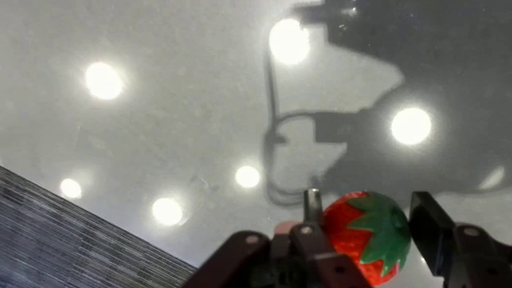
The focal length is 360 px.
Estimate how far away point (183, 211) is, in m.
0.43
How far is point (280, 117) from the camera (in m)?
0.35
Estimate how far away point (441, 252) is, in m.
0.14
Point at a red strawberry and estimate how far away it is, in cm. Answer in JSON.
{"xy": [369, 238], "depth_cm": 15.1}
